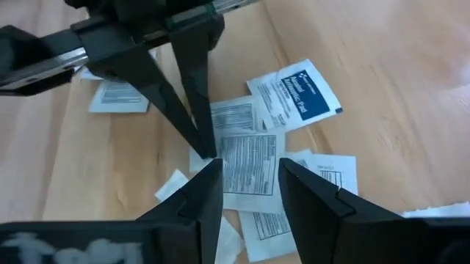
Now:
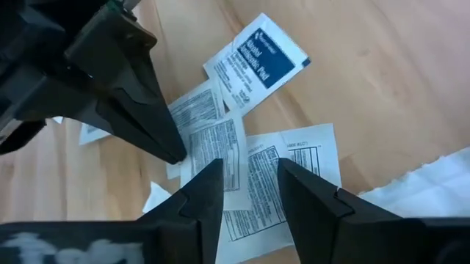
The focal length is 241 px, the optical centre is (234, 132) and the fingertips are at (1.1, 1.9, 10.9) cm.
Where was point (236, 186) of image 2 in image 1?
[269, 192]
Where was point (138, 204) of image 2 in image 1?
[149, 188]
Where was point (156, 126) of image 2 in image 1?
[204, 120]
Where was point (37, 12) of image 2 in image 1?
out of view
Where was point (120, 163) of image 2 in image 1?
[135, 143]
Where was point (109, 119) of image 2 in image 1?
[166, 101]
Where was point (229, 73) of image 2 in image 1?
[272, 97]
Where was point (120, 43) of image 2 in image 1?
[209, 42]
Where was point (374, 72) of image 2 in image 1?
[389, 134]
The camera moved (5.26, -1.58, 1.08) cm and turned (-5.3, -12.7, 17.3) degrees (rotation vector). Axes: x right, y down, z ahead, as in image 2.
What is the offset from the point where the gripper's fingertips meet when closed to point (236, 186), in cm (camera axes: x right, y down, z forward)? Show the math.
Match in image 1: (269, 192)
Lens distortion: small
Without the rotation = (269, 192) rotated by (5.3, 12.7, -17.3) degrees = (339, 150)
Parallax in x = 339 - 236 = 103 px
Pixels from centre = 339 - 234 = 105 px
Depth = (focal length * move right - pixels from centre * move ahead) / parallax = (241 * 5.26 - 105 * 1.08) / 103 = (1267.66 - 113.4) / 103 = 1154.26 / 103 = 11.2 cm
Right of the camera = (x - centre x) * depth / focal length = (236 - 234) * 11.2 / 241 = 0.1 cm
Down from the camera = (y - centre y) * depth / focal length = (186 - 132) * 11.2 / 241 = 2.5 cm
Offset = (right, down, depth) - fingertips = (0.1, 2.5, 11.2) - (1.1, 1.9, 10.9) = (-1.0, 0.6, 0.3) cm
Between the fingers? yes
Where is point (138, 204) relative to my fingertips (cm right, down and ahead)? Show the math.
Match in image 1: (149, 188)
Lens distortion: small
Without the rotation = (149, 188) rotated by (5.3, 12.7, -17.3) degrees = (222, 177)
Parallax in x = 222 - 138 = 84 px
Pixels from centre = 222 - 234 = -12 px
Depth = (focal length * move right - pixels from centre * move ahead) / parallax = (241 * 5.26 - (-12) * 1.08) / 84 = (1267.66 - (-12.96)) / 84 = 1280.62 / 84 = 15.2 cm
Right of the camera = (x - centre x) * depth / focal length = (138 - 234) * 15.2 / 241 = -6.1 cm
Down from the camera = (y - centre y) * depth / focal length = (204 - 132) * 15.2 / 241 = 4.5 cm
Offset = (right, down, depth) - fingertips = (-6.1, 4.5, 15.2) - (1.1, 1.9, 10.9) = (-7.2, 2.6, 4.3) cm
Between the fingers? no
